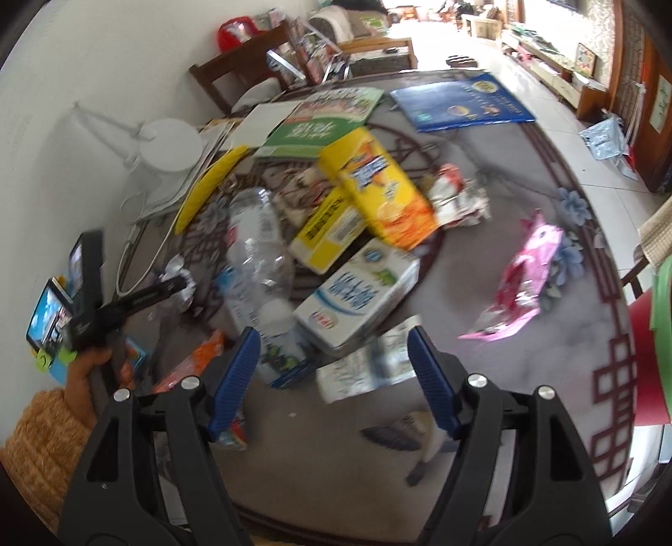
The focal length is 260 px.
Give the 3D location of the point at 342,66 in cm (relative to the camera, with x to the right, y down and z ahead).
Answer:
(4.7, -119.7, 123.9)

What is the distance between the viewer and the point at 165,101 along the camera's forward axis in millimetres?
542

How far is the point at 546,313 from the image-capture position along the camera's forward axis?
0.195 m

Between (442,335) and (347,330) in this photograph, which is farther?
(442,335)

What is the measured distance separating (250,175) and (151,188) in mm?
312

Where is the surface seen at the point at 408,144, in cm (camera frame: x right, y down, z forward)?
(11.6, -18.6, 36.4)

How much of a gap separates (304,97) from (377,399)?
2.174 ft

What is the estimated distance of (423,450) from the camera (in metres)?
0.175

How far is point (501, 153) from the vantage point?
306 millimetres

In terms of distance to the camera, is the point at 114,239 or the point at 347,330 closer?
the point at 347,330

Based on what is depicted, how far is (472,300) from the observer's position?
0.753 feet

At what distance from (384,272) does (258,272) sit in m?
0.113

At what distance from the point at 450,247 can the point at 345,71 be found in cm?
166.0

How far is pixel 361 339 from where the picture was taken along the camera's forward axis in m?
0.205

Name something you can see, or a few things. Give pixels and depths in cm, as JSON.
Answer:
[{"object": "tilted yellow-and-orange juice carton", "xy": [378, 185], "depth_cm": 24.2}, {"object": "white-and-blue milk carton", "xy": [361, 294], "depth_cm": 21.1}, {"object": "paper ball", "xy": [186, 297], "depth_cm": 31.7}, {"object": "yellow rectangular box", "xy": [328, 231], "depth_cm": 28.4}, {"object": "pink foil wrapper", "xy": [521, 277], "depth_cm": 19.3}, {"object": "flattened white printed paper pack", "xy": [370, 366], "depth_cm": 17.7}]

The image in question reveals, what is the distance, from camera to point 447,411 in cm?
6.9

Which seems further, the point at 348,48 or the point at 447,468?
the point at 348,48

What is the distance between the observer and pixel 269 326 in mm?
210
